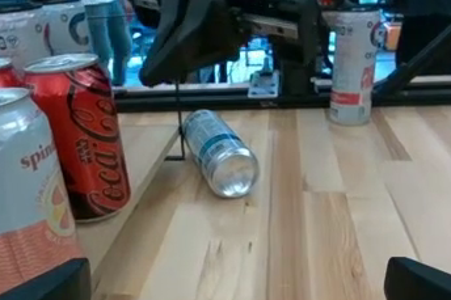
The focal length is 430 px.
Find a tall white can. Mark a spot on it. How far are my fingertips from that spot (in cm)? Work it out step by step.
Where the fingertips would meet: at (238, 279), depth ≈ 11.0 cm
Tall white can: at (357, 24), depth ≈ 57.9 cm
Forward = object depth − fingertip depth = 57.9 − 11.0 = 46.9 cm
Right of the fingertips ≈ 20.7 cm
Down from the fingertips ≈ -26.7 cm
Total distance = √(forward² + right² + down²) = √(46.9² + 20.7² + (-26.7)²) = 57.8 cm
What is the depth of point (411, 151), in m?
0.552
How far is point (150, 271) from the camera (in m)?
0.375
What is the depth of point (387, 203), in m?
0.442
